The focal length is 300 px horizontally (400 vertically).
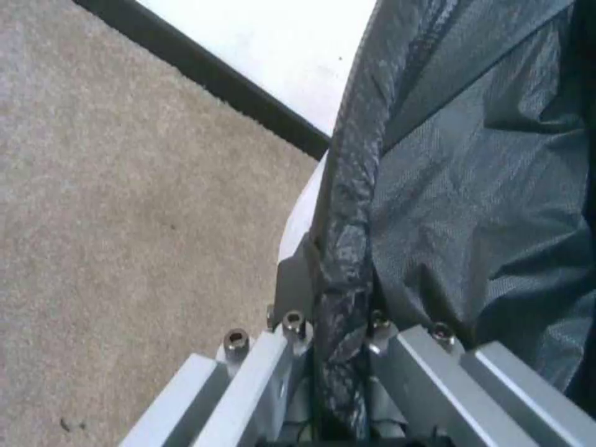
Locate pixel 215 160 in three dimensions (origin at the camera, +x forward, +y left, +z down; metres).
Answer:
(0.487, 0.132, -0.080)

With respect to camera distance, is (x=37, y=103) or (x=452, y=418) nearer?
(x=452, y=418)

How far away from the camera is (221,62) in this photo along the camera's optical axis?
48.8 centimetres

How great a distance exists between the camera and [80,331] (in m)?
0.34

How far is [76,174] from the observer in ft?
1.24

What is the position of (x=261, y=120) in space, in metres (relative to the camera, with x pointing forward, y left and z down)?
(0.550, 0.065, -0.144)

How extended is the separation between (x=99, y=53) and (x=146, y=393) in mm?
364

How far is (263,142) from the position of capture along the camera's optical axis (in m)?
0.55

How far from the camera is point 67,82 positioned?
0.40 metres

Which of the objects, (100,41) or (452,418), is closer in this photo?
(452,418)

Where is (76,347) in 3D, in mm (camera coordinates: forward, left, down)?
(334, 247, 102)

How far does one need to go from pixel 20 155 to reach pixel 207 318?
0.27 metres

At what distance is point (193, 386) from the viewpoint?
0.08 metres

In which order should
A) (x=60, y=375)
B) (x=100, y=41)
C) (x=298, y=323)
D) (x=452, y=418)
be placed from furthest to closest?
(x=100, y=41) → (x=60, y=375) → (x=298, y=323) → (x=452, y=418)

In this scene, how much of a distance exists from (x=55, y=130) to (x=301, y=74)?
1.138ft

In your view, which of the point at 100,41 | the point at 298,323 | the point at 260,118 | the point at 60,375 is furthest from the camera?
the point at 260,118

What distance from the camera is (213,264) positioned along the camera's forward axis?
441 millimetres

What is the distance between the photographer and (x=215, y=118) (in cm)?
50.8

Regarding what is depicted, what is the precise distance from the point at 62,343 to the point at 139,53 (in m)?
0.33

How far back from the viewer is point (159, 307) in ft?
1.27

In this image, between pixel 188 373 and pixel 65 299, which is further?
pixel 65 299

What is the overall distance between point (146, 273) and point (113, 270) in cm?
3.7

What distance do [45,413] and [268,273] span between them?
0.29 metres
